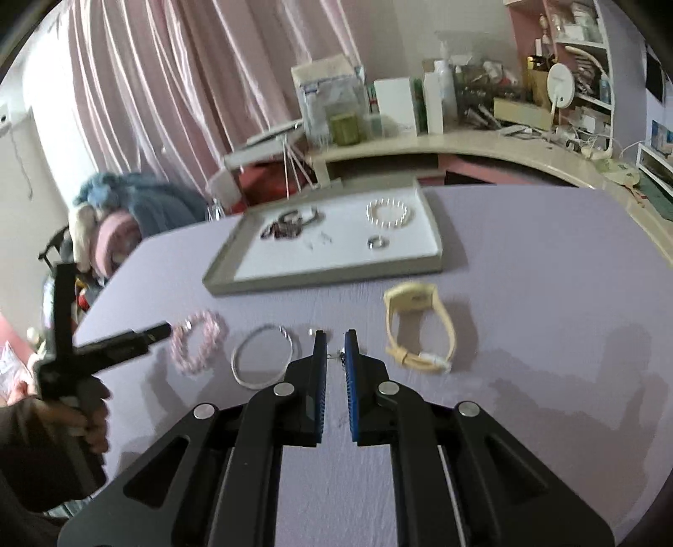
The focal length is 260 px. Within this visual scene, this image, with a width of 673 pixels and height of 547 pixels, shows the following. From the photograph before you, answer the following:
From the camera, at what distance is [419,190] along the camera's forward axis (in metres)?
0.36

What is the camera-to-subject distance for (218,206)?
0.90 m

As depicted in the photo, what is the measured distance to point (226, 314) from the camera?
0.974 ft

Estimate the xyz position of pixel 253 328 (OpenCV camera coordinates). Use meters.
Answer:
(-0.089, 0.060, 0.269)

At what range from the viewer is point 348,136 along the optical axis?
678 millimetres

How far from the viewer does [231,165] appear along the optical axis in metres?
0.69

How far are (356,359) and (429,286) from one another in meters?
0.14

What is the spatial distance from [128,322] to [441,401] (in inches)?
18.71

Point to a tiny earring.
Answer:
[339, 357]

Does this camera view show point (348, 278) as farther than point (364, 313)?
Yes

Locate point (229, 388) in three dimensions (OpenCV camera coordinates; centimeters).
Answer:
(-10.3, 11.1, 21.9)

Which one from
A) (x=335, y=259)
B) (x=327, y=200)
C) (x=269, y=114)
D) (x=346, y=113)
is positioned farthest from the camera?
(x=269, y=114)

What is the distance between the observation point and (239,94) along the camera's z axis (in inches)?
33.80

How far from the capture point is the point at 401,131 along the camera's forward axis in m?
0.68

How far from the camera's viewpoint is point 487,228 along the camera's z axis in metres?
0.29

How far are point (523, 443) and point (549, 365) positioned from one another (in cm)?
7.2

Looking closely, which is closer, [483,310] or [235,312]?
[483,310]

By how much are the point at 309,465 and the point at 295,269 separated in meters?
0.23
